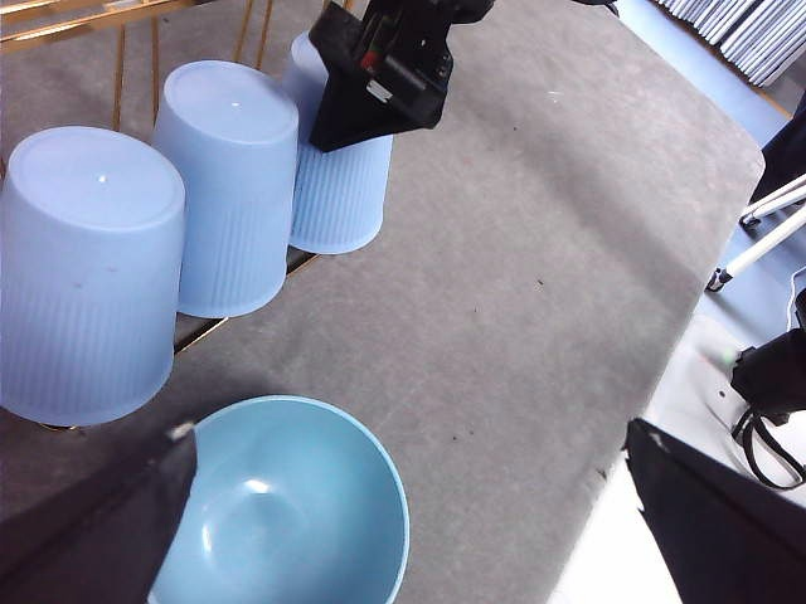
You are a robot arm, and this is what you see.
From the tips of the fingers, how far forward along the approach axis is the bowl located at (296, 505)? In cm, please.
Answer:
14.6
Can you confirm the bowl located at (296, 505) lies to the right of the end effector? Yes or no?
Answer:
no
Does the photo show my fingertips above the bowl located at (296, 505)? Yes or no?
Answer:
yes
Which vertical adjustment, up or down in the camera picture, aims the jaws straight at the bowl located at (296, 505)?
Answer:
down
